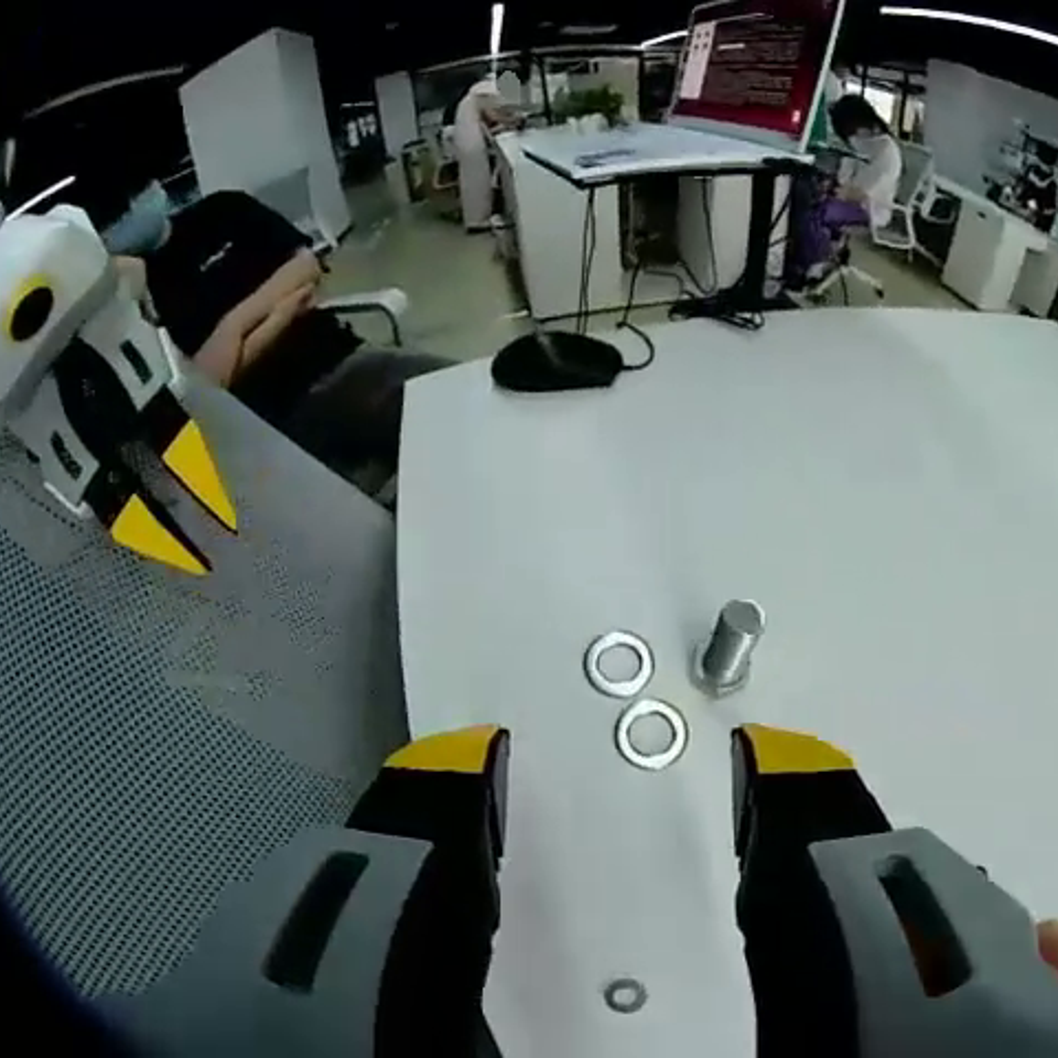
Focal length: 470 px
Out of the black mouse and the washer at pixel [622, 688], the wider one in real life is the black mouse.
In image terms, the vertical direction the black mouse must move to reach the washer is down.
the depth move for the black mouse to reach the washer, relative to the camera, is closer
